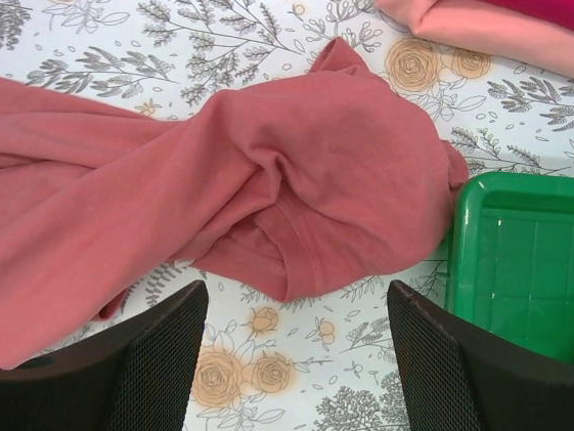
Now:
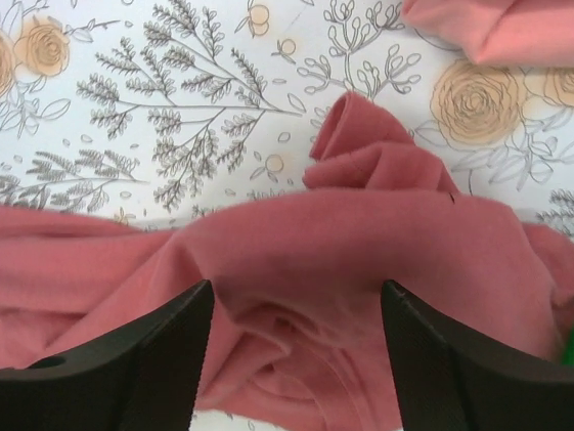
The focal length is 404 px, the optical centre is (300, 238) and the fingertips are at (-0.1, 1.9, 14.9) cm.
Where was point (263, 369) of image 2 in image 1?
[249, 221]
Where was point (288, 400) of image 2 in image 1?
[259, 256]
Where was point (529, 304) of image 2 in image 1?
[436, 172]
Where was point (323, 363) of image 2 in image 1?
[291, 230]
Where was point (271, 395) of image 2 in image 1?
[247, 250]
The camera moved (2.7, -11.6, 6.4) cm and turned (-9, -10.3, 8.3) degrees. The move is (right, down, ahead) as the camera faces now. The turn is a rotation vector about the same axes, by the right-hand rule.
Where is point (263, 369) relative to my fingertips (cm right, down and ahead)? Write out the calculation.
Same point in image 1: (249, 221)
Lens distortion: small
Without the rotation = (249, 221) rotated by (9, 10.3, -8.3) degrees = (315, 159)
Shift in y = 159 - 369 = -210 px
Pixels from centre = 159 - 238 = -79 px
Depth = (focal length × move down - pixels from centre × move ahead) / shift = (404 × (-11.6) - (-79) × 6.4) / (-210) = (-4686.4 - (-505.6)) / (-210) = -4180.8 / (-210) = 19.9 cm
Right of the camera = (x - centre x) × depth / focal length = (263 - 300) × 19.9 / 404 = -1.8 cm
Down from the camera = (y - centre y) × depth / focal length = (369 - 238) × 19.9 / 404 = 6.5 cm
From the fingertips = (right, down, depth) - fingertips = (-1.8, 6.5, 19.9) - (-0.1, 1.9, 14.9) = (-1.7, 4.6, 5.0) cm
Would the fingertips close on that exact spot? no
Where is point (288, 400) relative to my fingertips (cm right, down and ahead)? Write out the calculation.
Same point in image 1: (259, 256)
Lens distortion: small
Without the rotation = (259, 256) rotated by (9, 10.3, -8.3) degrees = (330, 193)
Shift in y = 193 - 400 = -207 px
Pixels from centre = 193 - 238 = -45 px
Depth = (focal length × move down - pixels from centre × move ahead) / shift = (404 × (-11.6) - (-45) × 6.4) / (-207) = (-4686.4 - (-288)) / (-207) = -4398.4 / (-207) = 21.2 cm
Right of the camera = (x - centre x) × depth / focal length = (288 - 300) × 21.2 / 404 = -0.6 cm
Down from the camera = (y - centre y) × depth / focal length = (400 - 238) × 21.2 / 404 = 8.5 cm
From the fingertips = (right, down, depth) - fingertips = (-0.6, 8.5, 21.2) - (-0.1, 1.9, 14.9) = (-0.5, 6.6, 6.3) cm
Would the fingertips close on that exact spot? no
